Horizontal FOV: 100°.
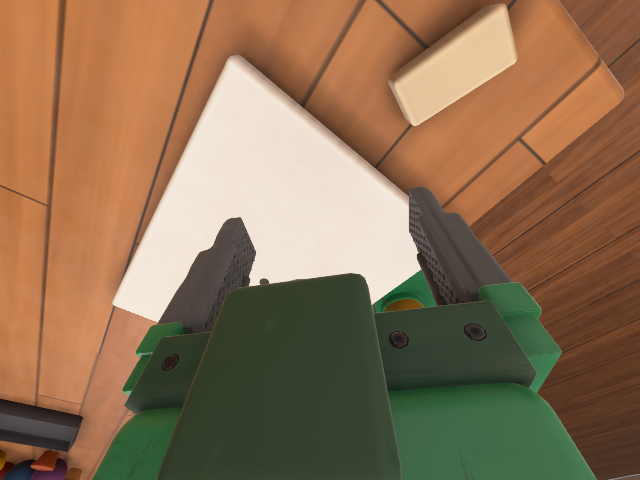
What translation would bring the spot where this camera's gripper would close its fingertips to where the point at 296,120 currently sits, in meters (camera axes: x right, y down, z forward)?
(-0.023, -0.088, 0.062)

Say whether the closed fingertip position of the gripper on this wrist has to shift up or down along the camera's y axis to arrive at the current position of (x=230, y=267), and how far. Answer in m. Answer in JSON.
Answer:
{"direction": "down", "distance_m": 0.023}

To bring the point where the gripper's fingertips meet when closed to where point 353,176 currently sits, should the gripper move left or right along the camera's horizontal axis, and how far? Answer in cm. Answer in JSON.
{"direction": "right", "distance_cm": 2.8}

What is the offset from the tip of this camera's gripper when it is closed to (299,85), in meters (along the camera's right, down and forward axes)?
(-0.021, -0.119, 0.066)

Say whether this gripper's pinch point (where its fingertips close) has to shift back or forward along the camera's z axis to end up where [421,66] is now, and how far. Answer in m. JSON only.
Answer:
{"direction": "forward", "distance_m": 0.034}

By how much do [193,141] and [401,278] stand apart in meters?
0.265

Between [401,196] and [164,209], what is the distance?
9.40 inches

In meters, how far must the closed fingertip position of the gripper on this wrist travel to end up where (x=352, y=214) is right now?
0.120

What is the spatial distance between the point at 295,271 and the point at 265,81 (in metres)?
0.198

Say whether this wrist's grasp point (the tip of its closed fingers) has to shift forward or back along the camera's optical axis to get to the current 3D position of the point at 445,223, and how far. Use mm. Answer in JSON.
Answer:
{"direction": "back", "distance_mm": 46}

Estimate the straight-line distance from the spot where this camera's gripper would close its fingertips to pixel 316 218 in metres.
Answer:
0.119

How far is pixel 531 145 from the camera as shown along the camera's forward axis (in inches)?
9.88

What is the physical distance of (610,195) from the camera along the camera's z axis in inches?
44.63

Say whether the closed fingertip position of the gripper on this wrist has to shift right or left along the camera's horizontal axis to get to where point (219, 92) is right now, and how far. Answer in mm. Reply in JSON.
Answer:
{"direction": "left", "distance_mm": 82}

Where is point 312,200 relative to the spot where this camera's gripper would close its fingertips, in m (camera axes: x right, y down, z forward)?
(-0.011, -0.029, 0.106)

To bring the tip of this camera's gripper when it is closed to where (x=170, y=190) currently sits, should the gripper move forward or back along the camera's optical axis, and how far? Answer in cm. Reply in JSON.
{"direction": "forward", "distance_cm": 10.2}

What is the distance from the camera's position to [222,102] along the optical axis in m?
0.212

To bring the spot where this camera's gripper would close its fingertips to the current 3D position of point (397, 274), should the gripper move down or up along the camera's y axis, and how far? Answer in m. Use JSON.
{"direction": "down", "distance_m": 0.051}

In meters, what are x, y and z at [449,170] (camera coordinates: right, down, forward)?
(0.129, -0.069, 0.267)

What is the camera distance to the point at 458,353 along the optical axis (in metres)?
0.060
